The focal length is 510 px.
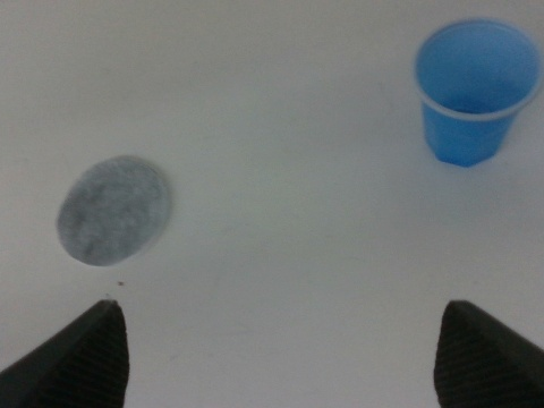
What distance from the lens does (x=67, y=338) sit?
0.094 m

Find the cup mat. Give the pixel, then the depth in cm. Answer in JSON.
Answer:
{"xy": [113, 210], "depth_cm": 38.7}

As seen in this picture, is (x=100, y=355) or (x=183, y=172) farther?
(x=183, y=172)

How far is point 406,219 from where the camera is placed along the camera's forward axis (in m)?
0.342

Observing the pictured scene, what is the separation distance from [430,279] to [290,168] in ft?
0.406

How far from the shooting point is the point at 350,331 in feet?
1.042

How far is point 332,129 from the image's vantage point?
384 millimetres

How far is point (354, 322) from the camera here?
1.049ft

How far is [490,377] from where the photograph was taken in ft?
0.317

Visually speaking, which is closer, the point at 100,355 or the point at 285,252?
the point at 100,355

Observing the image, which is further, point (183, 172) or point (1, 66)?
point (1, 66)

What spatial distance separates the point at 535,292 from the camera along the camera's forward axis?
1.005ft

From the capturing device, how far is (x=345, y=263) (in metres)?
0.337

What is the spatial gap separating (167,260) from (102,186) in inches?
3.48

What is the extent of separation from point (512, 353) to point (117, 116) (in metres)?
0.396

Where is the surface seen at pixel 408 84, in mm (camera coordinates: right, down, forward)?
(101, -89, 389)

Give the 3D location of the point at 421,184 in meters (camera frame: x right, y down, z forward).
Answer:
(0.100, -0.013, 0.351)

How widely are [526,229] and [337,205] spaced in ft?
0.382
